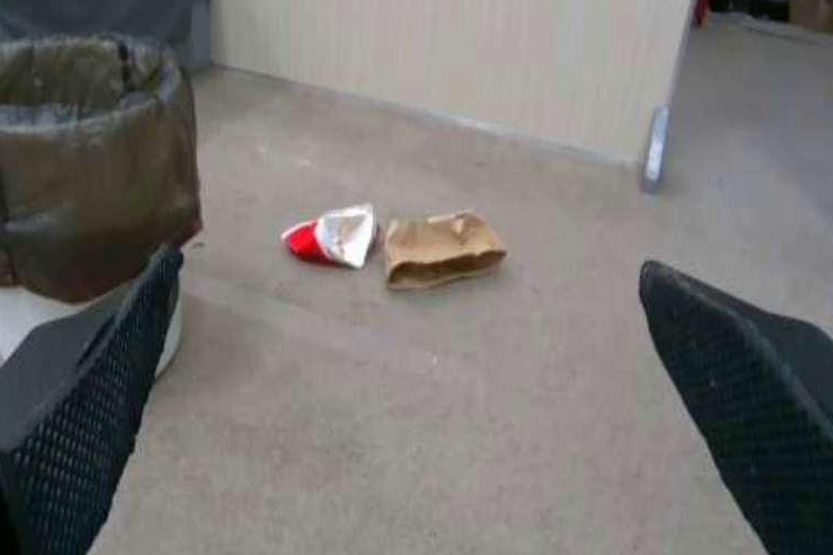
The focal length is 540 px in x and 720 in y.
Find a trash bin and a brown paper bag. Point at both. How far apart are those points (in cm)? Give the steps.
Trash bin: at (59, 177), depth ≈ 48.3 cm
Brown paper bag: at (442, 246), depth ≈ 88.1 cm
Offset across the image ≈ 39.5 cm
Depth offset = 88.1 − 48.3 = 39.8 cm
Straight-line distance = √(offset across the image² + depth offset²) = √(39.5² + 39.8²) = 56.1 cm
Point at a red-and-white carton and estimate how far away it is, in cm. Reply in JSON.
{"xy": [331, 235], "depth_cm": 87.7}
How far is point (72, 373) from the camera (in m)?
0.085
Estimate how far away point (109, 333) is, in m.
0.093
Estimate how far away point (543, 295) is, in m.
0.876
